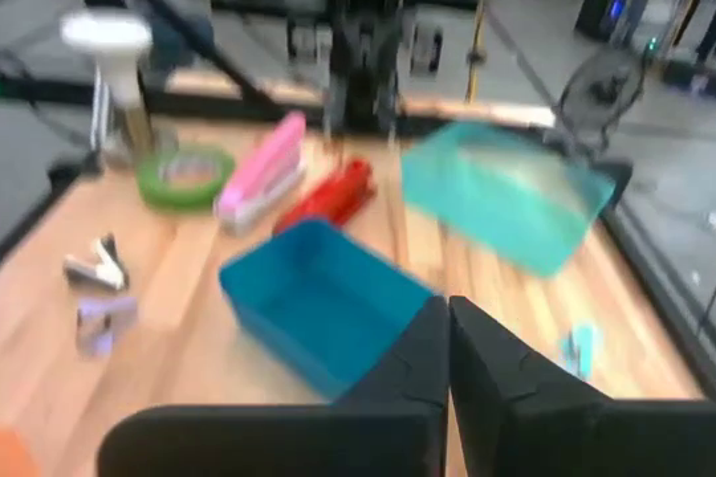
In the wrist-mounted camera's frame, is an up or a down shift needed to point at the purple staple remover located at (104, 316)?
a: down b: up
a
How much left-right adjustment before the fingers are lined up with the purple staple remover located at (104, 316)?
a: left by 28.4 cm b: right by 28.4 cm
a
Tell me how much farther the gripper must advance to line up with the purple staple remover located at (104, 316).
a: 13.9 cm b: 23.6 cm
b
